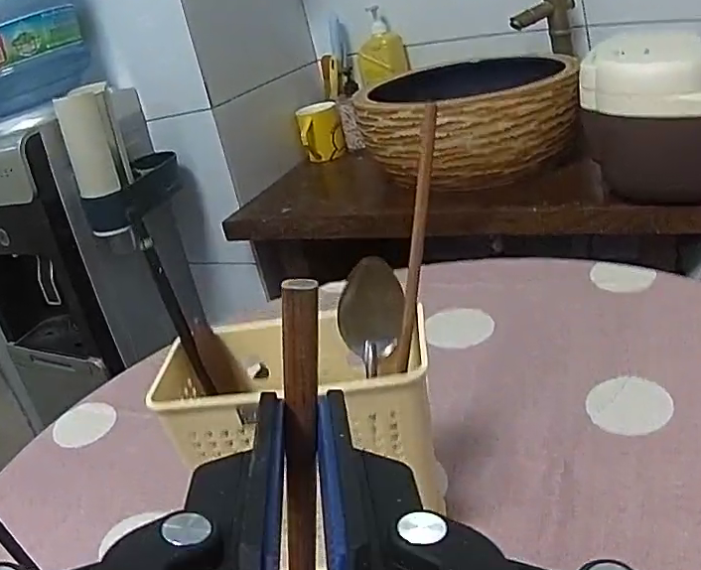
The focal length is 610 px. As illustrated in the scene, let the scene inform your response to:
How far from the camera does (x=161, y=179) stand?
97.7 cm

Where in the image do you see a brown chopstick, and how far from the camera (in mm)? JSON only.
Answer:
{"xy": [298, 349], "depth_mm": 122}

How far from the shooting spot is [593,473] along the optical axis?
0.384m

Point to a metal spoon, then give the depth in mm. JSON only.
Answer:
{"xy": [370, 309], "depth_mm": 328}

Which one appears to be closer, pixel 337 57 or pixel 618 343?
pixel 618 343

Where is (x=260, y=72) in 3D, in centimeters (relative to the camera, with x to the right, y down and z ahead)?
(-16.9, -40.6, 111.4)

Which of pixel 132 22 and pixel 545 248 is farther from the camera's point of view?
pixel 132 22

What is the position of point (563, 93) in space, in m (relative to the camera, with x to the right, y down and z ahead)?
(0.313, -0.272, 0.818)

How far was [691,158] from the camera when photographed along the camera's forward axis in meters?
0.648

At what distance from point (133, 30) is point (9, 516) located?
33.27 inches

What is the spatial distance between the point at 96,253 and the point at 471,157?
629 mm

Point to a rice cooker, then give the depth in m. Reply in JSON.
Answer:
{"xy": [660, 120], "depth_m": 0.634}

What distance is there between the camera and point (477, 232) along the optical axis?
33.07 inches

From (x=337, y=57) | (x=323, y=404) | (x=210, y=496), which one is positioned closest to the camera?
(x=210, y=496)

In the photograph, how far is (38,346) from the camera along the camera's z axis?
108.6 cm

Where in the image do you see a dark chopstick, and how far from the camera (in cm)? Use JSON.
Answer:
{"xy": [190, 330], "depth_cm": 34.3}

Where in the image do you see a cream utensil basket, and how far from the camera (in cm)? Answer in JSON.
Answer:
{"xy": [219, 419], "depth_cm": 29.6}

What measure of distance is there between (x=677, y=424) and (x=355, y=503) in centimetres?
40.2

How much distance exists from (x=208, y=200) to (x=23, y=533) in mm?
767

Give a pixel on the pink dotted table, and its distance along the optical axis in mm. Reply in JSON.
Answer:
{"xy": [644, 507], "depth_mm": 344}

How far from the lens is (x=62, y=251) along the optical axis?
0.909 meters

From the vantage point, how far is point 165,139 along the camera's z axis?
106.5 cm

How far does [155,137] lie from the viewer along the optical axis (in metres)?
1.074
